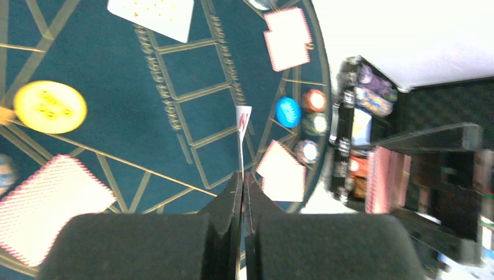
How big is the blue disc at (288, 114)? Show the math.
Physical size ≈ 5.3 cm
Edge pixels: (288, 97), (288, 128)
Size in the image = 128 - 97 = 31 px
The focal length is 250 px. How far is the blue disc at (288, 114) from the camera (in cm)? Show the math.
Depth = focal length × physical size / size in the image = 250 × 5.3 / 31 = 42.7 cm
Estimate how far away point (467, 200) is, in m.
0.213
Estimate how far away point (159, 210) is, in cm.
30.6
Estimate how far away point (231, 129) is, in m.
0.368
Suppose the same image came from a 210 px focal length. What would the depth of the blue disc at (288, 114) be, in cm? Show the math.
Depth = focal length × physical size / size in the image = 210 × 5.3 / 31 = 35.9 cm
